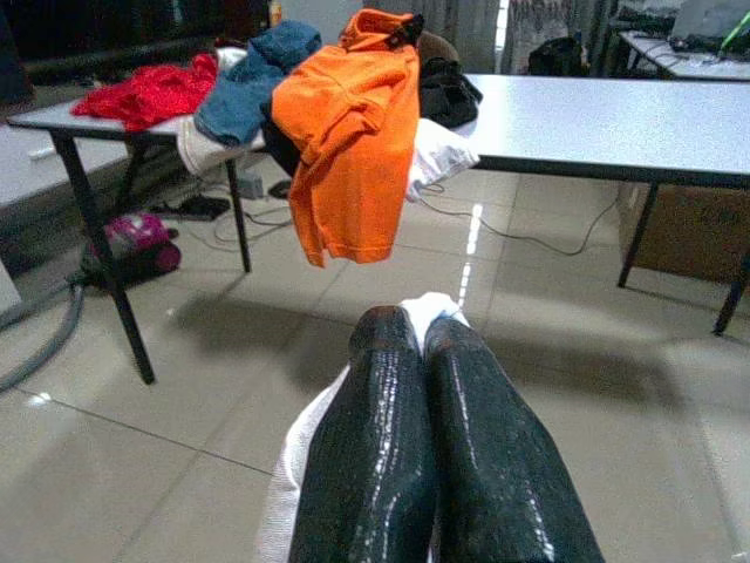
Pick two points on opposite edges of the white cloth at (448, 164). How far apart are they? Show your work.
Actual size ≈ 8.5 cm
Opposite edges: (412, 159), (469, 168)
Size in pixels = √((469 − 412)² + (168 − 159)²) = 58 px
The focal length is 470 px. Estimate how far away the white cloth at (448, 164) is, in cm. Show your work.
Depth = focal length × actual size ÷ size in pixels = 470 × 8.5 ÷ 58 = 68.9 cm
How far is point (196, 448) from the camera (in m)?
1.06
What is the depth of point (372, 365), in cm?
7.5
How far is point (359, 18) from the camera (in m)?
0.79
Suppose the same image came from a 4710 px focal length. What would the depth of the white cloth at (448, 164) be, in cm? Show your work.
Depth = focal length × actual size ÷ size in pixels = 4710 × 8.5 ÷ 58 = 690.3 cm
